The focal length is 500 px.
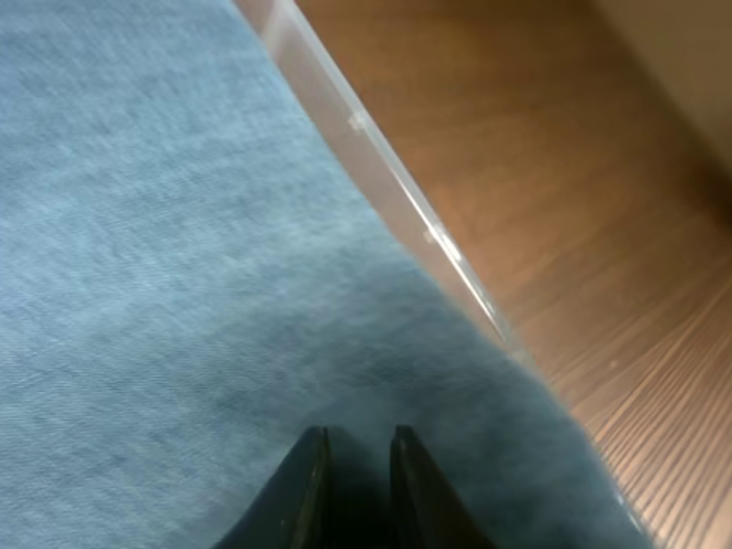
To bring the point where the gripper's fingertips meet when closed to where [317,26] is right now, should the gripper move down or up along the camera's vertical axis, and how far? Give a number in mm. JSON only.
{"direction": "up", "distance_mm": 237}

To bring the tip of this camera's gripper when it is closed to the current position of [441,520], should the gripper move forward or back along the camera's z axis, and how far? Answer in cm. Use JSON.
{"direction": "back", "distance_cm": 3.5}

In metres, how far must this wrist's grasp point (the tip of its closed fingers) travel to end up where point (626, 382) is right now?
0.358

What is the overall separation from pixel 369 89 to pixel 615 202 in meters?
0.273

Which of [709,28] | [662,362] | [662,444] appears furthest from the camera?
[709,28]

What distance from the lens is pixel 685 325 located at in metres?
0.454

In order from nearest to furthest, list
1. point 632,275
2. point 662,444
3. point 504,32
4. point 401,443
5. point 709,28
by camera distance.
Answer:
point 401,443 < point 662,444 < point 632,275 < point 504,32 < point 709,28

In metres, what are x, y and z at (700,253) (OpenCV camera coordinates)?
(0.356, -0.022, 0.522)

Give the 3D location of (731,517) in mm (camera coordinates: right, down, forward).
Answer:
(280, 186, 374)

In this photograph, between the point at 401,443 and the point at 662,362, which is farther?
the point at 662,362

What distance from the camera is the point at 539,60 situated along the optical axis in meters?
0.546

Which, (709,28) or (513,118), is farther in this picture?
(709,28)

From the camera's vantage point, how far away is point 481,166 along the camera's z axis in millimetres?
420

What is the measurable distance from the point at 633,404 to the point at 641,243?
176mm

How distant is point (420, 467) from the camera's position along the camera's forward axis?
7.5cm

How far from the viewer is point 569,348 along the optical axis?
1.225 feet

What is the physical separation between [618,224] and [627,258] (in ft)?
0.122

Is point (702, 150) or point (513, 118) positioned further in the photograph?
point (702, 150)

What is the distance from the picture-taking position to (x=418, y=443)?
0.277ft

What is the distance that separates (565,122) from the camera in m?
0.513

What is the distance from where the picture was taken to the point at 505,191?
420 millimetres

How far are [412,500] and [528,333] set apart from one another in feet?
1.039

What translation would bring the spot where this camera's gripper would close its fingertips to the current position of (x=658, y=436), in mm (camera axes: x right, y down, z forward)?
(225, 91, 281)

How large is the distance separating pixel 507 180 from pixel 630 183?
0.182 metres

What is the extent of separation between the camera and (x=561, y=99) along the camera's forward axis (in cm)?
53.1

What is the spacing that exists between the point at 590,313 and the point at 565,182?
0.135 m

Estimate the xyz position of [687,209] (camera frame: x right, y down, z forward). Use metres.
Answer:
(0.360, -0.073, 0.551)
